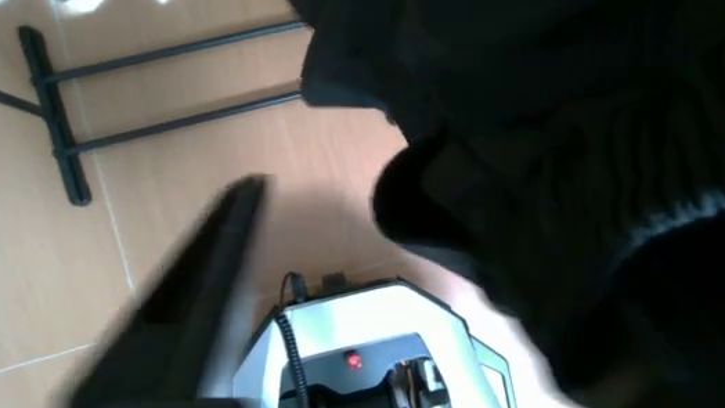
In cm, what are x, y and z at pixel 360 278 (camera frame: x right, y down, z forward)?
(-0.6, 18.1, 109.6)

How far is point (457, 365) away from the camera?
0.855m

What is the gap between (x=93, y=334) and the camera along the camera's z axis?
100.1cm

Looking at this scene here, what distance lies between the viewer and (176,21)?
103.7 cm

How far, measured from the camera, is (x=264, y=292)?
1.065 metres

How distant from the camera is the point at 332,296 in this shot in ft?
2.729

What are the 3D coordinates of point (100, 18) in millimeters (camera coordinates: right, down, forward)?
(-599, -423, 1011)

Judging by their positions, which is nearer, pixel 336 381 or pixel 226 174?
pixel 336 381

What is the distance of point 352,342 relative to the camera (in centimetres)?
83.0

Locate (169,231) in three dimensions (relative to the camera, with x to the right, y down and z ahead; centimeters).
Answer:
(-44.6, 6.4, 103.2)

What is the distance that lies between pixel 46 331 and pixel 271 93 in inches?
29.12

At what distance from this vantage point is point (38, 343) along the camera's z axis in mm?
982

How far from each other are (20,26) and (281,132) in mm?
605

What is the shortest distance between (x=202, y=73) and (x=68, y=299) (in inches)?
23.44

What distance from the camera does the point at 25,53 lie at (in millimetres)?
959

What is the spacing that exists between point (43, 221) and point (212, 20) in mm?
598

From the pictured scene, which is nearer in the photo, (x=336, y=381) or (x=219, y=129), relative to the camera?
(x=336, y=381)

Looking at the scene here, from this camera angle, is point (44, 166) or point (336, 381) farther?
point (44, 166)

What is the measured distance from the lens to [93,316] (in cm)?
100.1

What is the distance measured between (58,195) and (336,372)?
2.409 ft

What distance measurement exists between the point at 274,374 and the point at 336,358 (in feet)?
0.379
